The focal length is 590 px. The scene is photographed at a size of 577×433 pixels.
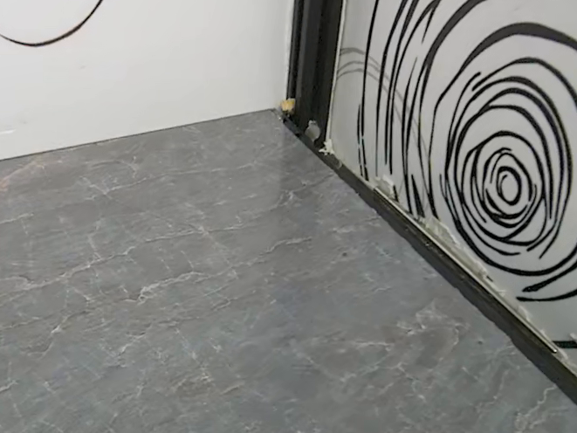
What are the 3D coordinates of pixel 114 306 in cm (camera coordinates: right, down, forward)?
(-9.1, 4.4, 29.3)

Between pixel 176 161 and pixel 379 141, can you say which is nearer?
pixel 176 161

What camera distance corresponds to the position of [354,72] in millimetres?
512

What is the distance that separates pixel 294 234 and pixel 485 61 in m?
0.144

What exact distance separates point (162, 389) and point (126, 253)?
4.07 inches

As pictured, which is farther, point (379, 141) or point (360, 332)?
point (379, 141)

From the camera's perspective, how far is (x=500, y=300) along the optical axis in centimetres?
39.3

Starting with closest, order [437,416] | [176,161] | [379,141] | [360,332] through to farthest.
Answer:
[437,416] → [360,332] → [176,161] → [379,141]

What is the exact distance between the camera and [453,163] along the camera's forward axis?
42.0cm

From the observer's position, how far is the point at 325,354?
0.278 meters

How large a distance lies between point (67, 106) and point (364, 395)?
1.091 feet

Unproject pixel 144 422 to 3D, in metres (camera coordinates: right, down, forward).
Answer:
(-0.061, 0.083, 0.235)

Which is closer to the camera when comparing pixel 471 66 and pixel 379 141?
pixel 471 66

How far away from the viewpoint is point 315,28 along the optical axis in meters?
0.508

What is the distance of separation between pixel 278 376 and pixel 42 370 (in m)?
0.110

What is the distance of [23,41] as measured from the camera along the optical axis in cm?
42.9

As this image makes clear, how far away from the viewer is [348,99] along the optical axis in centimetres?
52.4

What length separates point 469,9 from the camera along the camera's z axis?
0.392 m

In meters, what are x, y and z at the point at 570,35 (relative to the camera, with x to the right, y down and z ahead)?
(0.131, -0.079, 0.333)

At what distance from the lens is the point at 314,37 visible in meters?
0.511

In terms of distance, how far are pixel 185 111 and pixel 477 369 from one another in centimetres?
32.5

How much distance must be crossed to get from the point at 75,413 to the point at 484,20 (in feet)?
1.005

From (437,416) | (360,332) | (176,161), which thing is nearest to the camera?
(437,416)
